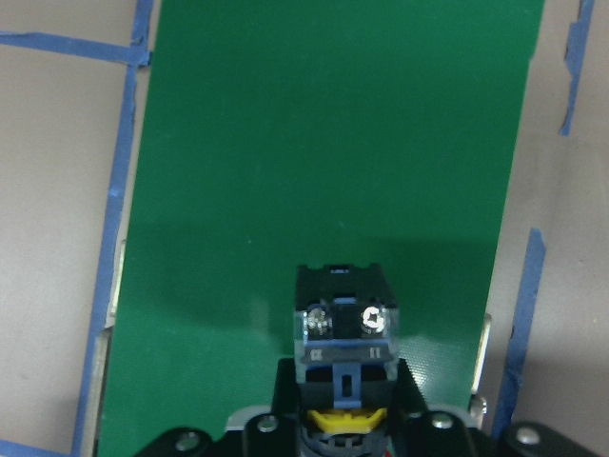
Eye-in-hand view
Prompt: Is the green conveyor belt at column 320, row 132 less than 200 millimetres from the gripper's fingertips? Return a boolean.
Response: True

